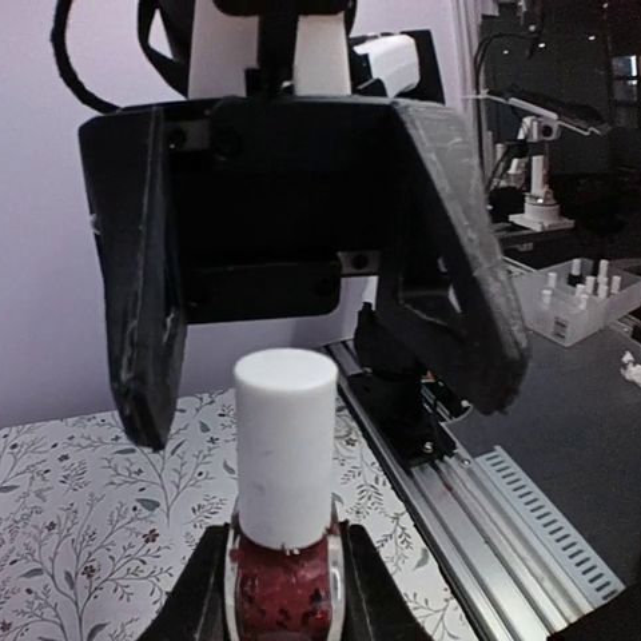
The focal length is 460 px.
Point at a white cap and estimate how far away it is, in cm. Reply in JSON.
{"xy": [285, 448], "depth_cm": 6.2}
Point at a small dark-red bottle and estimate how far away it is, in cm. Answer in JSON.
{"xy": [282, 594], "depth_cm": 6.5}
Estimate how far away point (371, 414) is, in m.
0.551
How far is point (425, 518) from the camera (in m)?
0.397
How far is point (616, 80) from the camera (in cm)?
303.9
